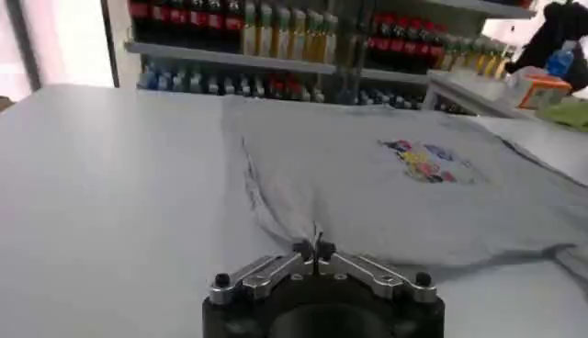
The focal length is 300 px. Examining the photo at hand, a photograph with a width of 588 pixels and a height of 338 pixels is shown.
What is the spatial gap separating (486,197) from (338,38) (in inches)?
45.32

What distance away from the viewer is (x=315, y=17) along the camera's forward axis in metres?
1.31

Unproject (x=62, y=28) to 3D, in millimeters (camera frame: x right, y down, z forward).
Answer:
(-1261, -782, 1635)

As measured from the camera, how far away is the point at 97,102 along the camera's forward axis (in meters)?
0.51

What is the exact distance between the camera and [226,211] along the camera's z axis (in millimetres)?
321

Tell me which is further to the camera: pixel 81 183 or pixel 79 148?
pixel 79 148

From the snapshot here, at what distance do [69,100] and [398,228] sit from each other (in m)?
0.55

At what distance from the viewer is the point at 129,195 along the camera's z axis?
31.9cm

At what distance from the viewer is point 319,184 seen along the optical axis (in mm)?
379

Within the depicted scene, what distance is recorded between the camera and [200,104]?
57.1 cm

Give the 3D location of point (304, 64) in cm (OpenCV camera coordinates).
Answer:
(4.3, -48.0, 134.3)

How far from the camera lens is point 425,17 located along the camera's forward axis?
1.69 meters

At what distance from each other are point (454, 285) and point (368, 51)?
134.3cm

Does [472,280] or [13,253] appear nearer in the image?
[13,253]

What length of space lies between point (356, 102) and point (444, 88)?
0.39 m

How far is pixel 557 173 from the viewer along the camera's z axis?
525 mm

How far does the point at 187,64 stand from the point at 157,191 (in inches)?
50.86

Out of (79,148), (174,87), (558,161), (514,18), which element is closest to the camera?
(79,148)

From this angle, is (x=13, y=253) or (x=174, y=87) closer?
(x=13, y=253)

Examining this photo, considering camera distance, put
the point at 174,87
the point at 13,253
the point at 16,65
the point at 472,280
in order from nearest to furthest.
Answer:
the point at 13,253
the point at 472,280
the point at 174,87
the point at 16,65

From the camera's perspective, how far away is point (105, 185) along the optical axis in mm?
328

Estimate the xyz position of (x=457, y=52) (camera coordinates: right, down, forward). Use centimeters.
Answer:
(81.0, -59.9, 150.2)

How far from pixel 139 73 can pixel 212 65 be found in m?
0.34
